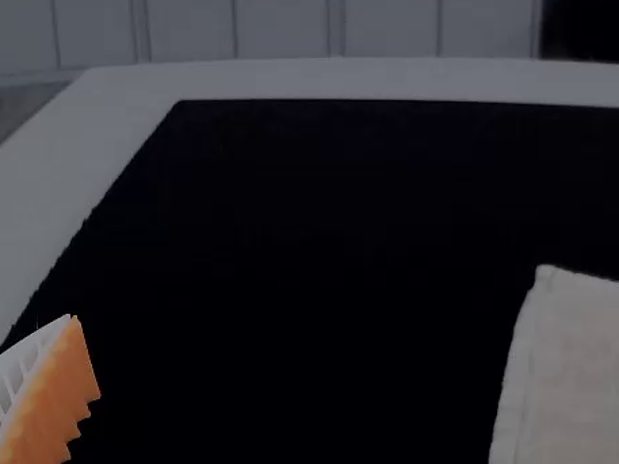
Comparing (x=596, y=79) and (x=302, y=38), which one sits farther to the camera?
(x=302, y=38)

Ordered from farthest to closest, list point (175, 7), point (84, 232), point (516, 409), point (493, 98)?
point (175, 7) → point (493, 98) → point (84, 232) → point (516, 409)

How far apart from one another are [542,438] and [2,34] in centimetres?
393.4

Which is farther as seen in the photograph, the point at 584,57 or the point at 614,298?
the point at 584,57

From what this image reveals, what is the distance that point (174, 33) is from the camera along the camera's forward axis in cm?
356.0

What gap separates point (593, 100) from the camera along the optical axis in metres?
0.889

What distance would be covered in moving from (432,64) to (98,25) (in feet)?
9.663

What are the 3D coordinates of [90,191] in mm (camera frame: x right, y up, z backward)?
(-211, 38, -680)

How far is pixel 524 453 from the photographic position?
363 millimetres

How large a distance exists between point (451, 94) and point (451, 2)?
8.672ft

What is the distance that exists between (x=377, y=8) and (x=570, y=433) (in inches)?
128.27

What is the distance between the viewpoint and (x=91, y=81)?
1050mm

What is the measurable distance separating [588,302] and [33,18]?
3.722 m

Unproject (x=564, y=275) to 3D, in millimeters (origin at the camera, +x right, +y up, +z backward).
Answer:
(182, -32, -512)

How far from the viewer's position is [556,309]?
47.5 cm

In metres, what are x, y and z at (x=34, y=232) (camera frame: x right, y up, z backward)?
(-0.242, -0.001, -0.608)

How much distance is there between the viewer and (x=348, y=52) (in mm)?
3532

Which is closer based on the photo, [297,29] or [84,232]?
[84,232]

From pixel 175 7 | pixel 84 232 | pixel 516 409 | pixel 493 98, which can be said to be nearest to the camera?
pixel 516 409

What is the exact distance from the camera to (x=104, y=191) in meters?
0.682

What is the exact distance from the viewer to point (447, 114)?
32.49 inches

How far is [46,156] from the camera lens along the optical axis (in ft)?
2.547

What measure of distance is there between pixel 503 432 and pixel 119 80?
82.9 cm
